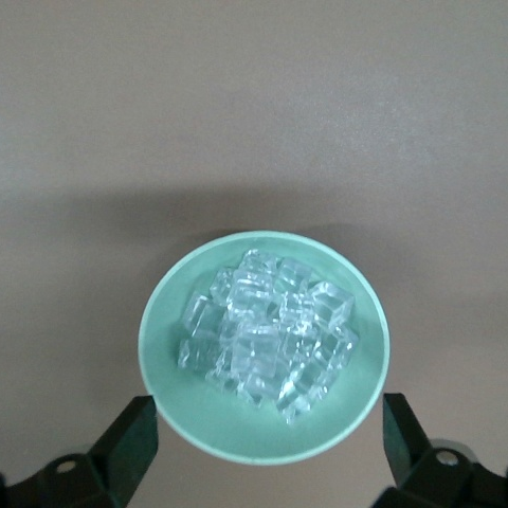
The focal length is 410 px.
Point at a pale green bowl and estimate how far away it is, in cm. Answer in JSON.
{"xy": [238, 433], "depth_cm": 24.6}
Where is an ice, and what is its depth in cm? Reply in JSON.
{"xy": [332, 302], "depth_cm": 24.0}
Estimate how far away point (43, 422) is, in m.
0.283
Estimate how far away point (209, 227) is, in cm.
25.8
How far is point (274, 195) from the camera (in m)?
0.255
